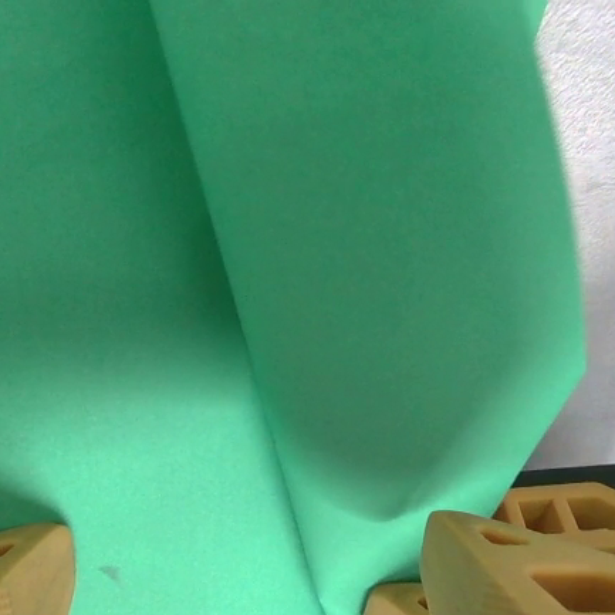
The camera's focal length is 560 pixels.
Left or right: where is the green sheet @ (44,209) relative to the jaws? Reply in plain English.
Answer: In the photo, the green sheet @ (44,209) is found to the left of the gripper.
